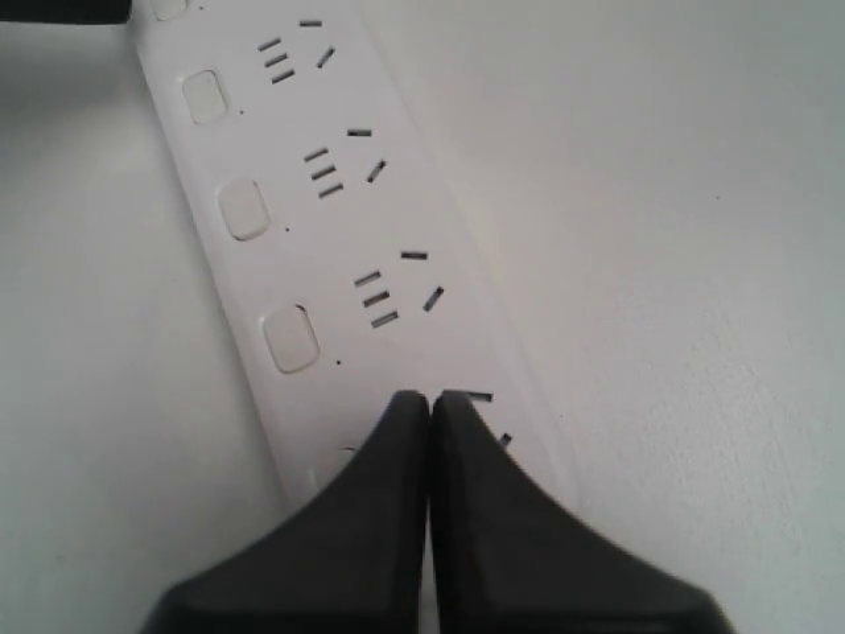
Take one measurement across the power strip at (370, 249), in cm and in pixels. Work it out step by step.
Physical span ≈ 7.2 cm
Endpoints: (222, 299), (461, 219)
Apparent span = √((461 - 222)² + (299 - 219)²) = 252 px
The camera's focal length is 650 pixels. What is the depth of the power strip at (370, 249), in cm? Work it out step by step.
Distance from the camera = focal length × physical span / apparent span = 650 × 7.2 / 252 = 18.6 cm
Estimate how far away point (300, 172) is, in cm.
19.2
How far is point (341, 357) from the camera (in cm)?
17.5
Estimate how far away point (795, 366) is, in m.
0.183
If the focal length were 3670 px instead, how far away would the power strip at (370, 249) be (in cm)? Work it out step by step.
Distance from the camera = focal length × physical span / apparent span = 3670 × 7.2 / 252 = 104.9 cm
